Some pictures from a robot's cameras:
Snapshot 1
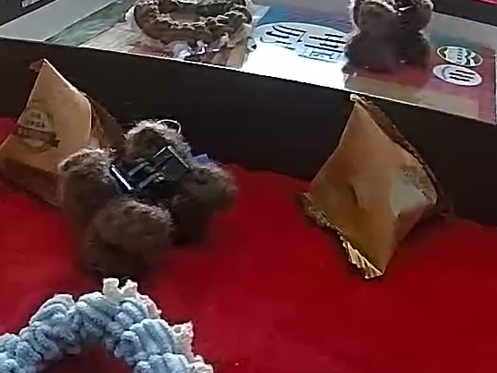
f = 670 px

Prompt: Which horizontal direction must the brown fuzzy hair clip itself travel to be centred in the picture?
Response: Right.

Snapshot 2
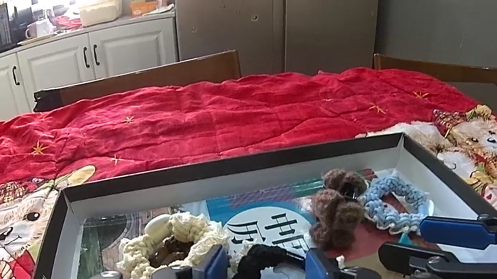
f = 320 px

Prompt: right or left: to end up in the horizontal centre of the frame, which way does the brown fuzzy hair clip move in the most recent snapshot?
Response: Left.

